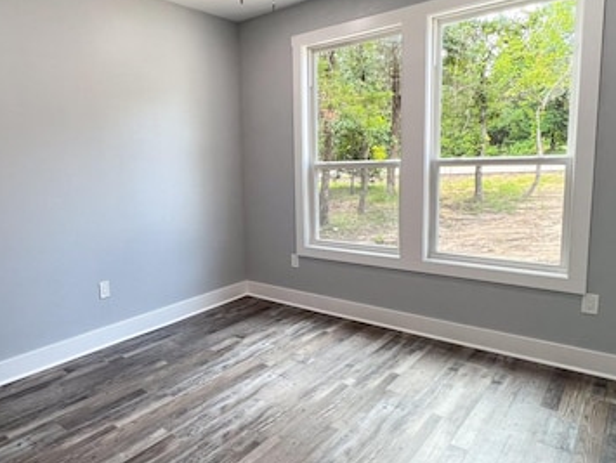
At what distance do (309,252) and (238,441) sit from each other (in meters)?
2.14

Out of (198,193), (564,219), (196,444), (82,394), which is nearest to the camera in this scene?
(196,444)

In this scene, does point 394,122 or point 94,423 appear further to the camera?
point 394,122

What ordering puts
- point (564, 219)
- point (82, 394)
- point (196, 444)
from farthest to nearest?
point (564, 219) > point (82, 394) > point (196, 444)

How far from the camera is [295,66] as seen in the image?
154 inches

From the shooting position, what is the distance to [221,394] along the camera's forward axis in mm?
2589

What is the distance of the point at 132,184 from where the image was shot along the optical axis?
3.33 meters

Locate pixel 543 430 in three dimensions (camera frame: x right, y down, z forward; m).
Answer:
(1.11, 0.97, 2.44)

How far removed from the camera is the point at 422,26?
3317 millimetres

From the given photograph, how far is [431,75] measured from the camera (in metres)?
3.38

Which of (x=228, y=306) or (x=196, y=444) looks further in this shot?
(x=228, y=306)

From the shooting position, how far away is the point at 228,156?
13.9ft

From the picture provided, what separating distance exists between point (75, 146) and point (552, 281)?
3.29 m

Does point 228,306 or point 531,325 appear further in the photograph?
point 228,306

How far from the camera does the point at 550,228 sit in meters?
3.18

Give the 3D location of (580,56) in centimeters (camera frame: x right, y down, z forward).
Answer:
(153, -103, 289)

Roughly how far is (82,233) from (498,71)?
3081 millimetres

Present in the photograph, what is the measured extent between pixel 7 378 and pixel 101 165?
158cm

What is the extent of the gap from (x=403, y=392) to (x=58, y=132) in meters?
2.75

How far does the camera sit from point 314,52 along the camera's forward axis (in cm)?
393

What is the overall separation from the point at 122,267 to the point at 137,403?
1200 mm

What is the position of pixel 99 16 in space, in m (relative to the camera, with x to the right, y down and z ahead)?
(-1.52, -1.56, 2.96)

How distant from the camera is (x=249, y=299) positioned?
4433 millimetres
